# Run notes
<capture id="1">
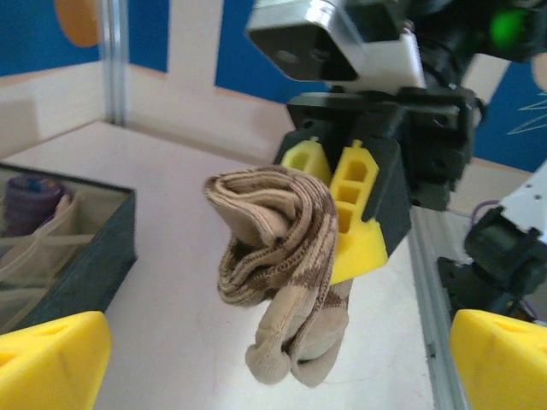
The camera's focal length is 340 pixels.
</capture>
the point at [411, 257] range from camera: 55.3 cm.
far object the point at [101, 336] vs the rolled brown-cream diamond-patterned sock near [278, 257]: The rolled brown-cream diamond-patterned sock near [278, 257].
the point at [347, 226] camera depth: 14.5 cm.
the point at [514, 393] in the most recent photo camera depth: 7.0 cm.
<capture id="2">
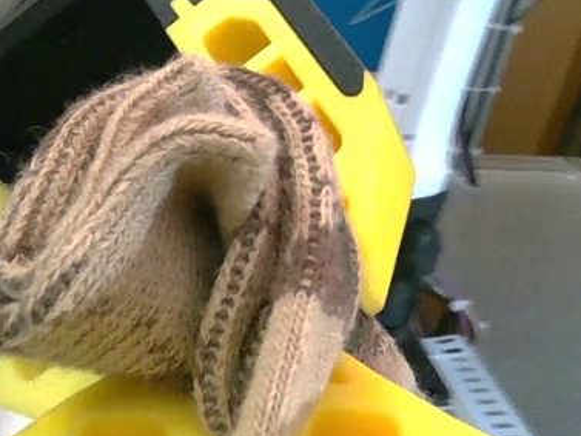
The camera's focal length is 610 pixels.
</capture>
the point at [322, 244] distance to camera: 6.5 cm.
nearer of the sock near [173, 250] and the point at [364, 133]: The sock near [173, 250].
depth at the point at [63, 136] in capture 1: 66.5 cm.
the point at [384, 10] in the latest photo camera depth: 72.2 cm.
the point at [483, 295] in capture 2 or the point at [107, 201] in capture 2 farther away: The point at [483, 295] in capture 2.
